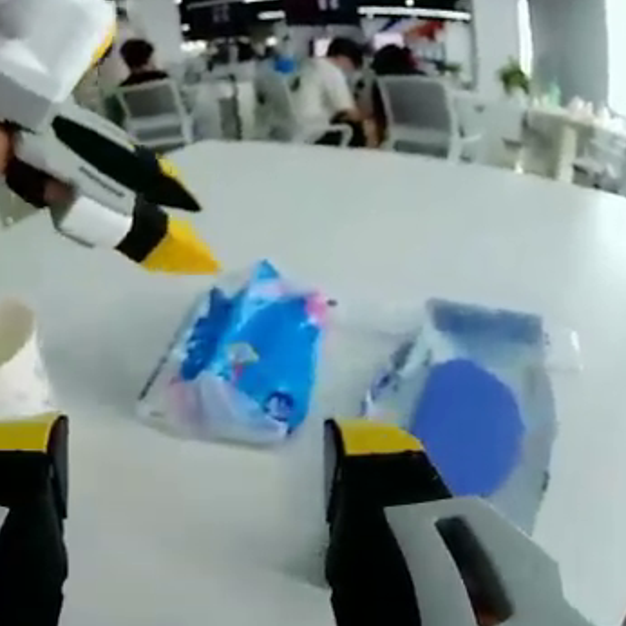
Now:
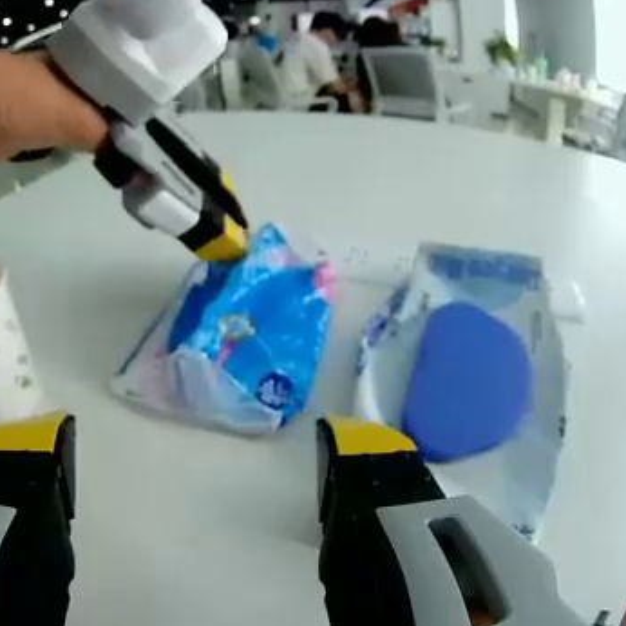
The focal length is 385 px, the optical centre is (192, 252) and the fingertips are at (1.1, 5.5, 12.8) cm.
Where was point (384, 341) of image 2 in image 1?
[386, 395]
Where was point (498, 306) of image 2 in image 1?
[495, 363]
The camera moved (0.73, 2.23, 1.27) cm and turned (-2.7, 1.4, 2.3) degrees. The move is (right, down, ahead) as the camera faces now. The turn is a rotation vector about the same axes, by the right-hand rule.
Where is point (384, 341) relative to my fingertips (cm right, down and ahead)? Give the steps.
In image 1: (386, 395)
Lens distortion: too large to triangulate
Estimated depth ≈ 19.7 cm
Right of the camera ≈ 11.0 cm
Down from the camera ≈ 5.1 cm
Offset = (right, down, depth) - fingertips = (11.0, 5.1, 19.7) - (1.1, 5.5, 12.8) = (9.9, -0.4, 6.9) cm
Between the fingers? no
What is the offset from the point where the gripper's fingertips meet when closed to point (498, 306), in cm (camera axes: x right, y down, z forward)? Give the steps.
In image 1: (495, 363)
Lens distortion: too large to triangulate
Estimated depth ≈ 18.6 cm
Right of the camera ≈ 19.5 cm
Down from the camera ≈ 3.5 cm
Offset = (right, down, depth) - fingertips = (19.5, 3.5, 18.6) - (1.1, 5.5, 12.8) = (18.4, -2.0, 5.8) cm
Between the fingers? no
